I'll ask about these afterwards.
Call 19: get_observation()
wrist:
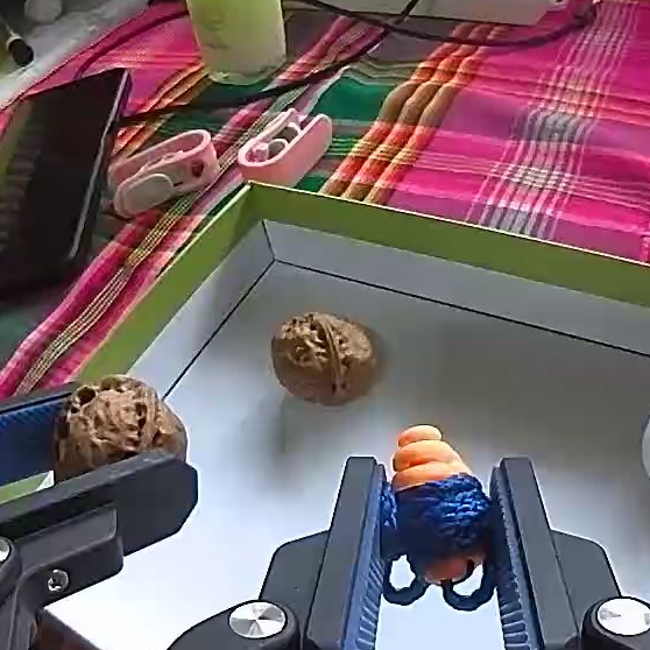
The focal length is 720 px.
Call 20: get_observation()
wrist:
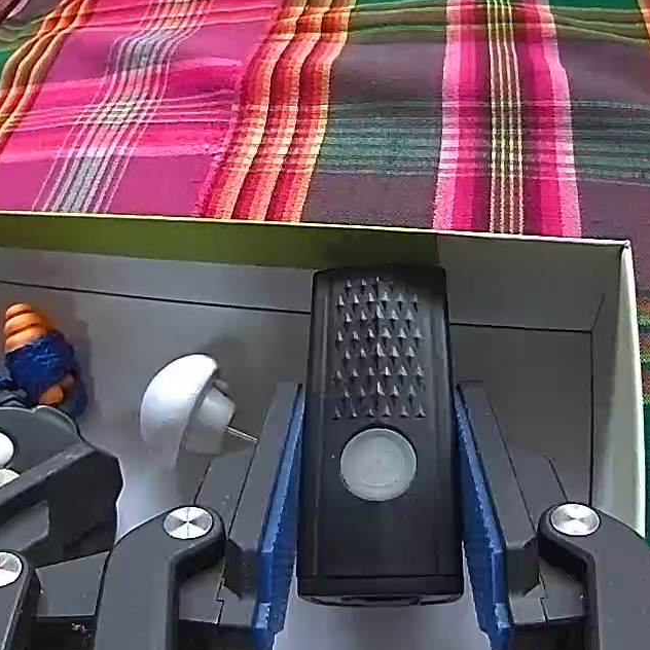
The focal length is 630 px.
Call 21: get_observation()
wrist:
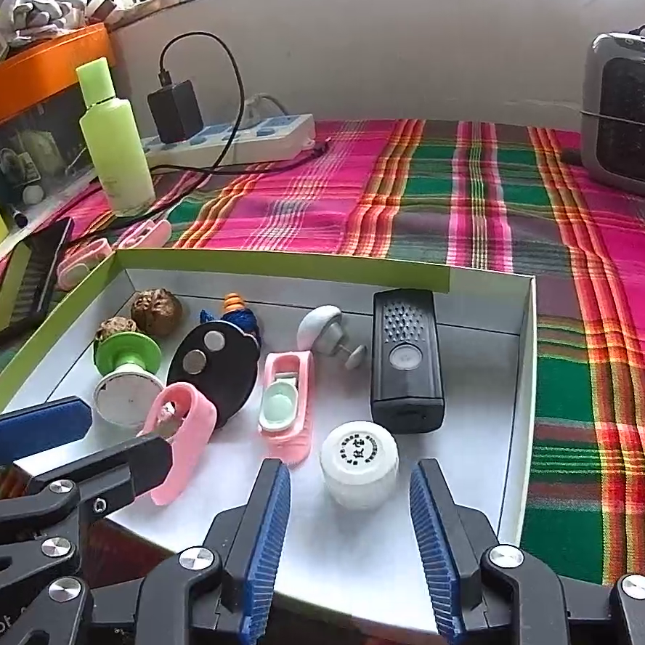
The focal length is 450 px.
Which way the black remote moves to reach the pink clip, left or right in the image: left.
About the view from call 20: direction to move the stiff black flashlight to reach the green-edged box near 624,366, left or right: right
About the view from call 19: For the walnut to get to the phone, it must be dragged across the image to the left.
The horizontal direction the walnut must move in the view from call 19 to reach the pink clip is left.
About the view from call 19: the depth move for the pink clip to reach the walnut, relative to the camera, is closer
